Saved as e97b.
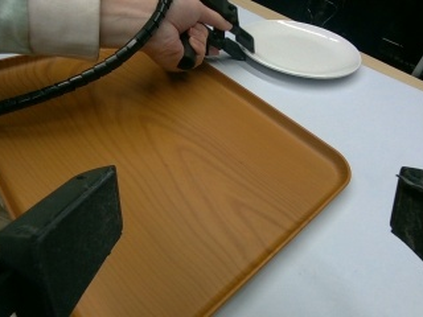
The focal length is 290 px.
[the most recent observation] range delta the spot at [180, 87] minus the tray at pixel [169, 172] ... 9.6 cm
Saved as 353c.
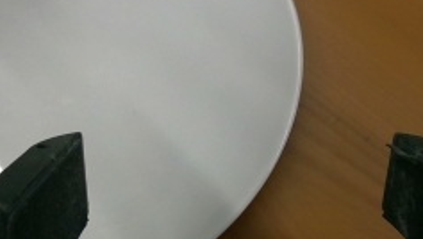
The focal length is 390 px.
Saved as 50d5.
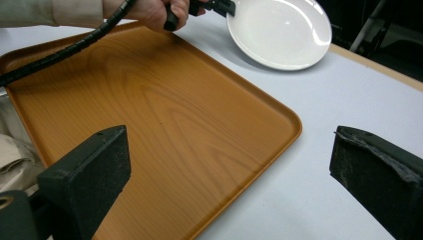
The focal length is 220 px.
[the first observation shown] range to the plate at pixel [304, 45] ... 48.0 cm
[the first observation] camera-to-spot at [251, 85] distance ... 38.9 cm
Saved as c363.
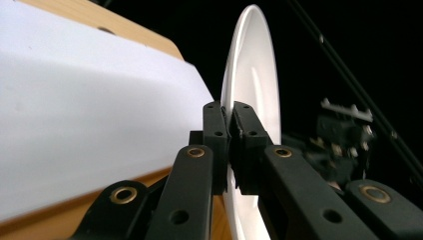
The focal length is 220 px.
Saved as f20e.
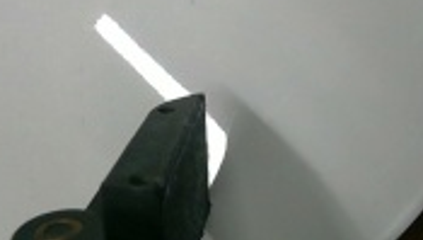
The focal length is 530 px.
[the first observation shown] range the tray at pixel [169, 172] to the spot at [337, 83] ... 29.1 cm
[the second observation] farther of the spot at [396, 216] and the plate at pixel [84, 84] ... the plate at pixel [84, 84]
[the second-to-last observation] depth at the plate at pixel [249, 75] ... 21.4 cm
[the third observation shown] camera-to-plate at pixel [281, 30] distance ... 41.2 cm
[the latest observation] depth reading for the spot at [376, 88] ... 8.4 cm
